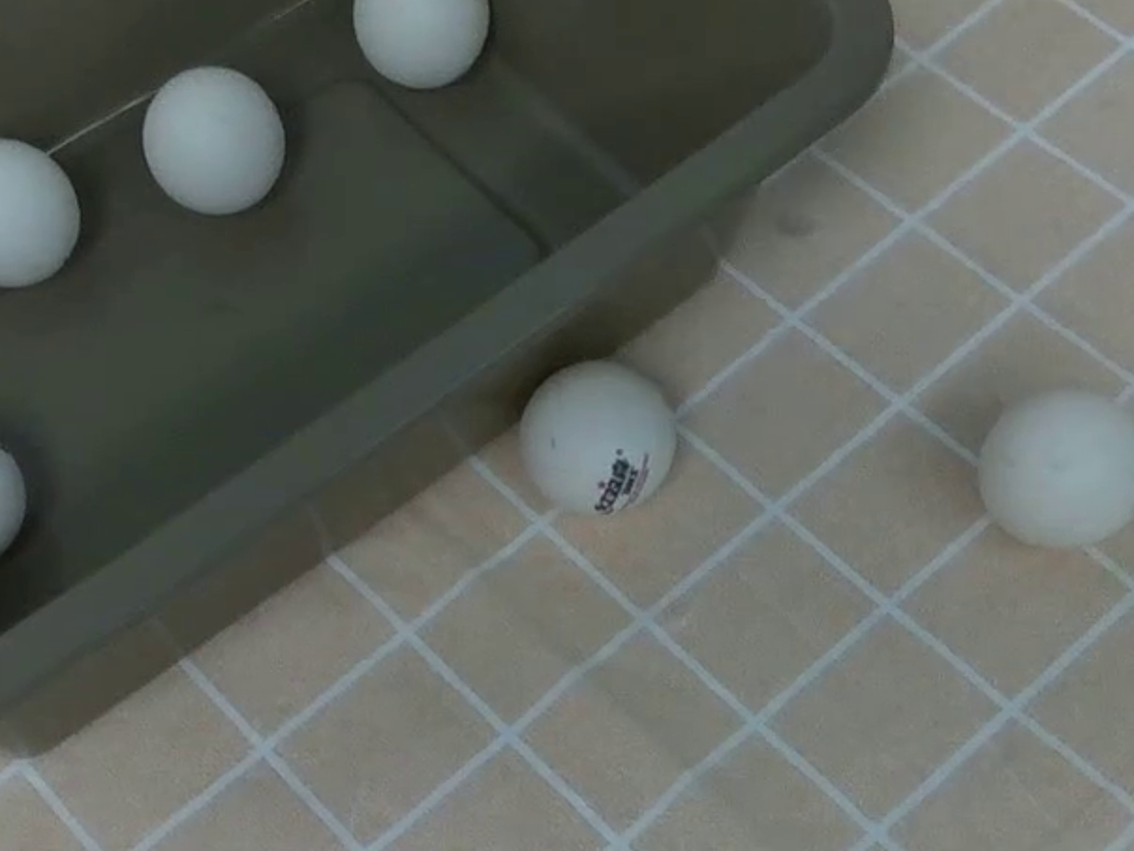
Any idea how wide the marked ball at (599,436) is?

It's about 4 centimeters across.

